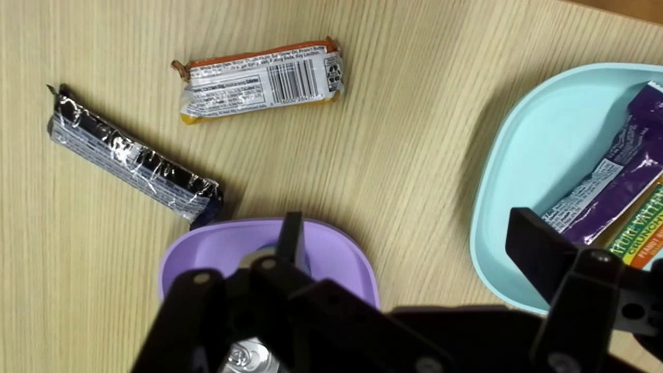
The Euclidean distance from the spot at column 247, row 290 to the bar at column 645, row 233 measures eleven inches.
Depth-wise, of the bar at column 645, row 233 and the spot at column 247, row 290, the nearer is the spot at column 247, row 290.
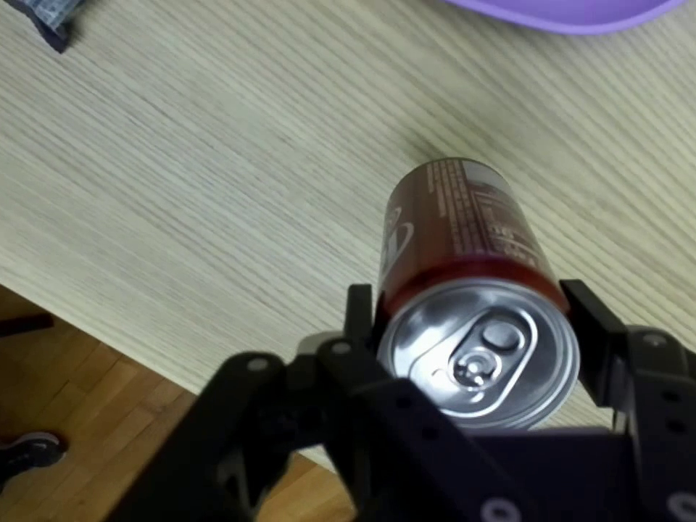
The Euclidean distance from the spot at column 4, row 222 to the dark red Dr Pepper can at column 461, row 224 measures eleven inches.
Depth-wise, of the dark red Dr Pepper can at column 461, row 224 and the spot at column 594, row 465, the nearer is the spot at column 594, row 465.
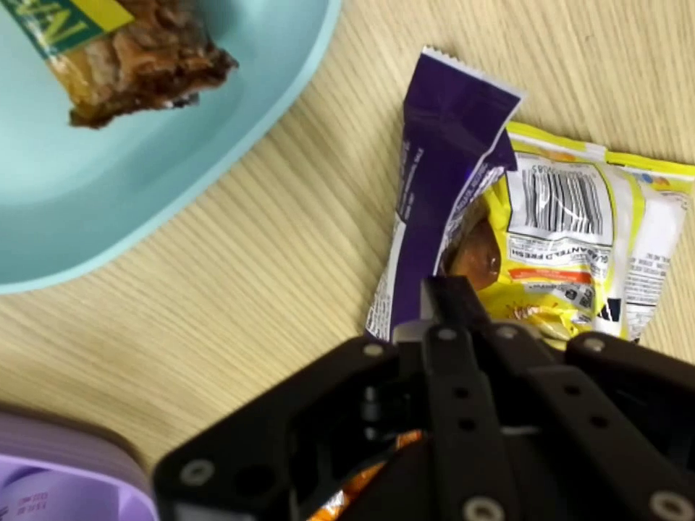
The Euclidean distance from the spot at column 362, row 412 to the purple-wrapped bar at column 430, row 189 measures four inches.
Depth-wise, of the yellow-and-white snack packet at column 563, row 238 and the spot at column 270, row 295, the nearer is the yellow-and-white snack packet at column 563, row 238.
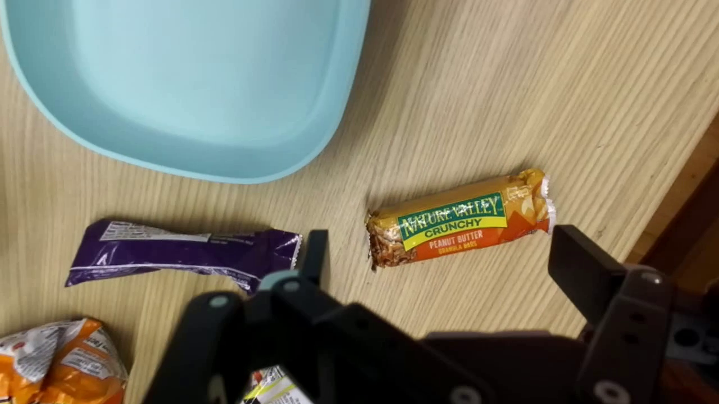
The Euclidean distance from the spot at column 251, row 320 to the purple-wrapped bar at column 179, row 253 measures seven inches.
